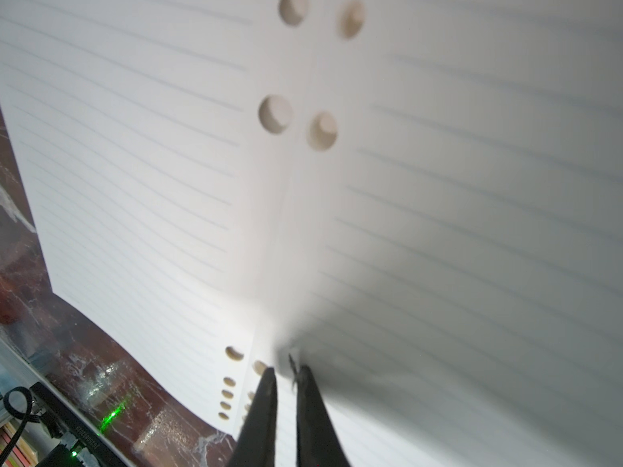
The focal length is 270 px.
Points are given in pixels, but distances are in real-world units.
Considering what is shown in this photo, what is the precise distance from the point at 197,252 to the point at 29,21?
0.316ft

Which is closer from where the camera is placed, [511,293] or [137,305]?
[511,293]

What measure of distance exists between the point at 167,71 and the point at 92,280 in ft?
0.409

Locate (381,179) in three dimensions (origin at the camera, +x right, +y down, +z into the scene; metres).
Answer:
(0.016, -0.012, 0.064)

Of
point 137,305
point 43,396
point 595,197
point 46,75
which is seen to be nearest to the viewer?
point 595,197

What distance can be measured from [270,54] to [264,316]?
77 mm

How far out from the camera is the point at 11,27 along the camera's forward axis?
0.289 feet

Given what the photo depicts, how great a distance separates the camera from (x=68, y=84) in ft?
0.287

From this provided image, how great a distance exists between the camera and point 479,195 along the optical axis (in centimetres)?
5.9

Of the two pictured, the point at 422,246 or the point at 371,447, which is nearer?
the point at 422,246

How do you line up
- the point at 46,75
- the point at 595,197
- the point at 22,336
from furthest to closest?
the point at 22,336, the point at 46,75, the point at 595,197

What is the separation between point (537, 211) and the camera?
5.7 centimetres

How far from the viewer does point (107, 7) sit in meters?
0.071

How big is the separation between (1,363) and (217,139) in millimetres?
538

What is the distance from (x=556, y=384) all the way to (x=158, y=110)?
124 mm

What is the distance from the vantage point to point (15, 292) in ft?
0.684

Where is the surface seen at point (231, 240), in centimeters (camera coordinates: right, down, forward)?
(-2.7, 0.2, 8.8)

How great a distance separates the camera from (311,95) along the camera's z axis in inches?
2.44

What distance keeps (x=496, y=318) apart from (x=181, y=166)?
94 millimetres

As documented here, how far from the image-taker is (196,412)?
0.496 feet

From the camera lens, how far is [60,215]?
0.414 feet

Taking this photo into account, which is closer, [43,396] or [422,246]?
[422,246]

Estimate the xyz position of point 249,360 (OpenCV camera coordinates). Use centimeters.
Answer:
(-2.6, 4.9, 11.2)
